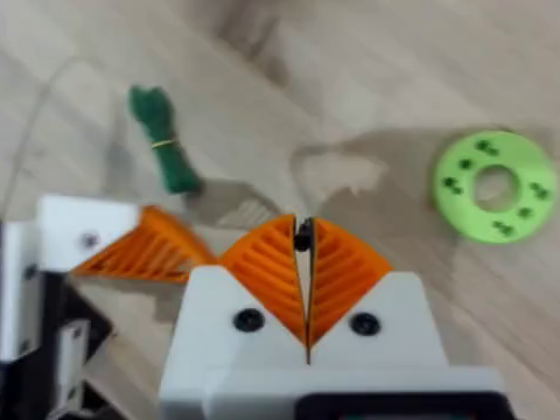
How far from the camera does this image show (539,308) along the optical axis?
35.0 centimetres

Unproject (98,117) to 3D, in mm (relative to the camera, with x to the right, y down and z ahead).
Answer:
(-170, -88, 407)

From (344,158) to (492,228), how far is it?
132 millimetres

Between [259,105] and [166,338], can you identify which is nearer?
[259,105]

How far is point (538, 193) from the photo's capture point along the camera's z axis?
32.6 centimetres

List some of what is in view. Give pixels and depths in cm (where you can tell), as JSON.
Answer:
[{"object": "small black screw", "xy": [301, 239]}, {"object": "green vegetable", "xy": [163, 138], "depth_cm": 37.7}]

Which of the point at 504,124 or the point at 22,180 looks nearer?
the point at 504,124

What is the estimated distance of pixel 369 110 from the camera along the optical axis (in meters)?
0.357

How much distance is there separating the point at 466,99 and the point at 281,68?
0.156 meters

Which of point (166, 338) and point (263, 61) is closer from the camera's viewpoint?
point (263, 61)

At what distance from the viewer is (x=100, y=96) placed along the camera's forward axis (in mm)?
404

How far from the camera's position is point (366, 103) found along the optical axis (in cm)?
35.7

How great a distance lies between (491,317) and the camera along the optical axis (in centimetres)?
35.9

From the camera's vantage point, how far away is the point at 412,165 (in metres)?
0.356

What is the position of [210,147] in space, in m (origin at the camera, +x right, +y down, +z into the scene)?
(-0.063, -0.057, 0.389)

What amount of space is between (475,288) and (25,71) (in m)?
0.460

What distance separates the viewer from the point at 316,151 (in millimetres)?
370

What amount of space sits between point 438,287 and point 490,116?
5.90 inches
